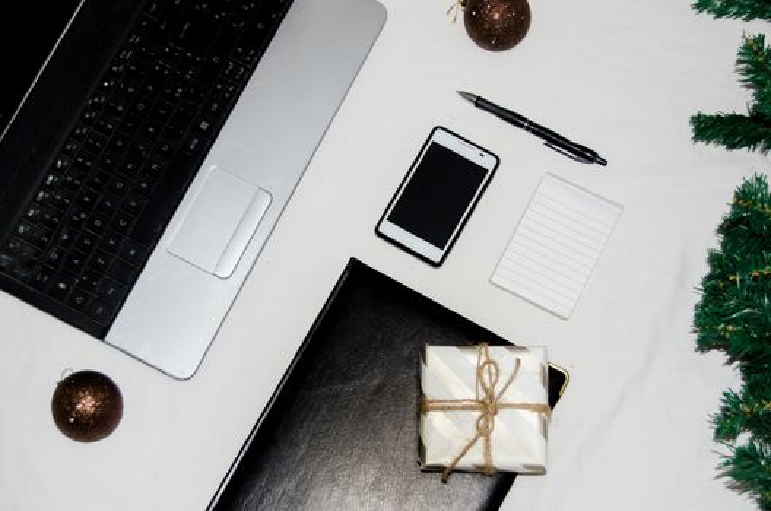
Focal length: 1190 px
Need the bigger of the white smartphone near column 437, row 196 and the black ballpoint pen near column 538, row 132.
The black ballpoint pen
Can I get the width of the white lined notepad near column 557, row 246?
~7.4 cm
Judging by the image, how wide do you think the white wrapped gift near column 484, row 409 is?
~11.4 cm
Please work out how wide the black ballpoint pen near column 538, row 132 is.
~1.0 cm
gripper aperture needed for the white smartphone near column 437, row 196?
~6.4 cm
